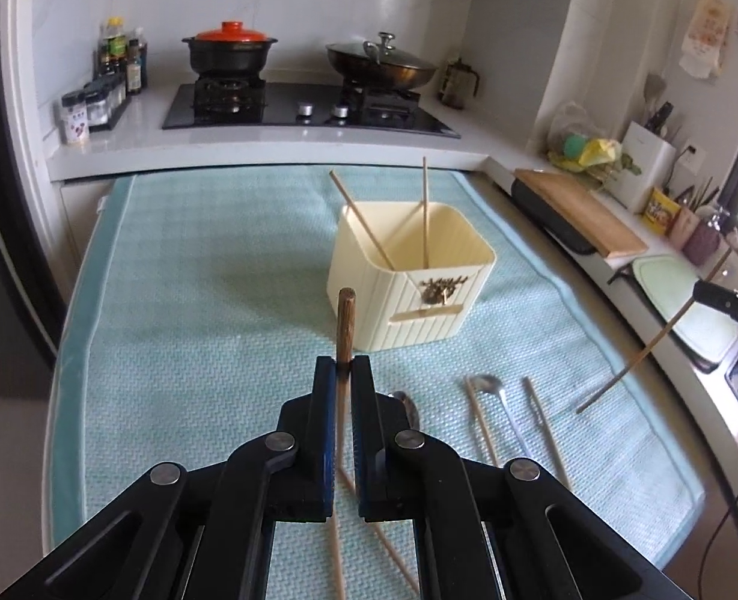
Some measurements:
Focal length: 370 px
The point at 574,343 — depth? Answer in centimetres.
~52.6 centimetres.

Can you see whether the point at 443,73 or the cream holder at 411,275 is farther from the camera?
The point at 443,73.

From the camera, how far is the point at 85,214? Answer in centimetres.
~61.6 centimetres.

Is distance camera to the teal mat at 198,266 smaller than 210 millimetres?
No.

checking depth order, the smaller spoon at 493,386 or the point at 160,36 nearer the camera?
The smaller spoon at 493,386.

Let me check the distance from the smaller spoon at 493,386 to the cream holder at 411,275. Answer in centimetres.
~17.7 centimetres.

